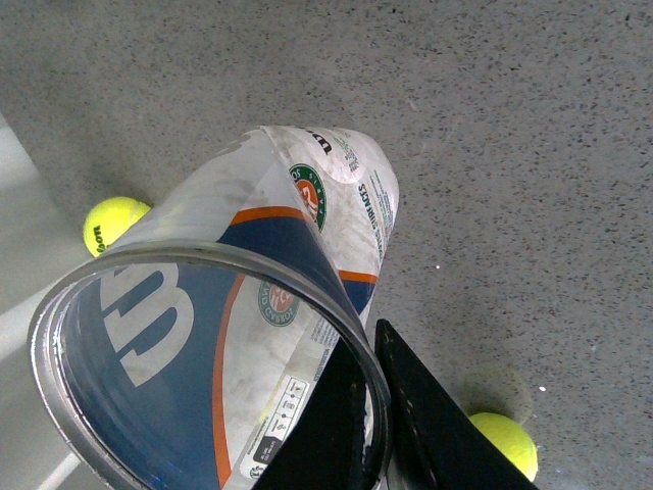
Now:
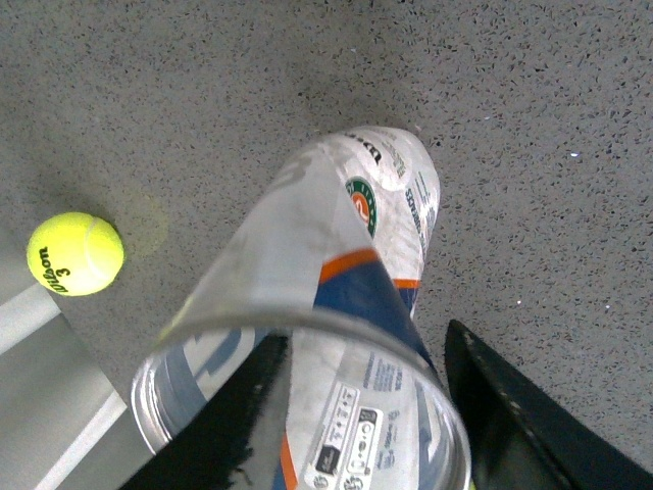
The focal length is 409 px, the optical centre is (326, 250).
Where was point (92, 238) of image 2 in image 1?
[135, 218]
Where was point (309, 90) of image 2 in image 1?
[316, 89]
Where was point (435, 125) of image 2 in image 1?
[424, 118]
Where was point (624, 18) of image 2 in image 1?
[587, 22]
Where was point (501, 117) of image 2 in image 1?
[482, 111]
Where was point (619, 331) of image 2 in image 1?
[598, 306]
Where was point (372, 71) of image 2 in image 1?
[369, 73]
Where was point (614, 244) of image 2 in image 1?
[589, 225]
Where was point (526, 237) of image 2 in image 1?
[510, 218]
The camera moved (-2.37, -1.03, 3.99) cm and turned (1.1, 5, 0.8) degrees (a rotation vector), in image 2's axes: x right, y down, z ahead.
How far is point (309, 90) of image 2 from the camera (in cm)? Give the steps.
In image 1: (316, 89)
Lens distortion: small
Corrected for the turn = (316, 89) rotated by (-1.1, -5, -0.8) degrees = (278, 97)
Disparity in x = 278 - 309 = -31 px
Pixels from centre = 278 - 326 = -48 px
Depth = (focal length * move right - pixels from centre * move ahead) / disparity = (409 * (-2.37) - (-48) * 3.99) / (-31) = (-969.33 - (-191.52)) / (-31) = -777.81 / (-31) = 25.1 cm
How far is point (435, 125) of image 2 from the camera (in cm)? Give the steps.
In image 1: (424, 118)
Lens distortion: small
Corrected for the turn = (424, 118) rotated by (-1.1, -5, -0.8) degrees = (385, 128)
Disparity in x = 385 - 435 = -50 px
Pixels from centre = 385 - 326 = 59 px
Depth = (focal length * move right - pixels from centre * move ahead) / disparity = (409 * (-2.37) - 59 * 3.99) / (-50) = (-969.33 - 235.41) / (-50) = -1204.74 / (-50) = 24.1 cm
